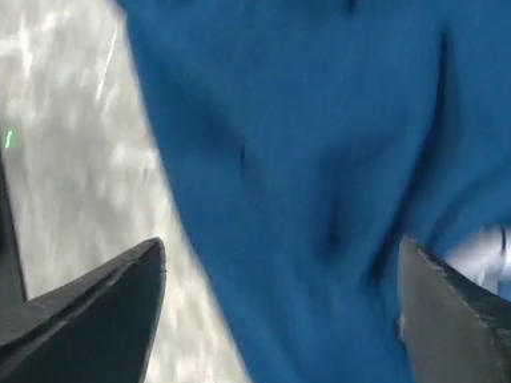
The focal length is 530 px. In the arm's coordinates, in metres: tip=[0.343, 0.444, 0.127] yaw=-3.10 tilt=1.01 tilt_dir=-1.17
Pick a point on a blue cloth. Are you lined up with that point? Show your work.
Blue cloth: at (457, 56)
Going straight down, the gripper lands at: (387, 237)
Gap right in the image ≈ 0.028 m
Gap up in the image ≈ 0.077 m
Image right, in the arm's axes = (cos(yaw), sin(yaw)) = (cos(-3.10), sin(-3.10)) = (-0.999, -0.042)
Image up, in the arm's axes = (-sin(yaw), cos(yaw)) = (0.042, -0.999)
Move = gap right * image right + gap up * image up = 0.028 * (-0.999, -0.042) + 0.077 * (0.042, -0.999) = (-0.025, -0.078) m
New position = tip + move = (0.343, 0.444) + (-0.025, -0.078) = (0.318, 0.366) m
Distance to move = sqrt((-0.025)^2 + (-0.078)^2) = 0.082 m
Lined up (within 0.02 m)? 0.082 >= 0.02, so no
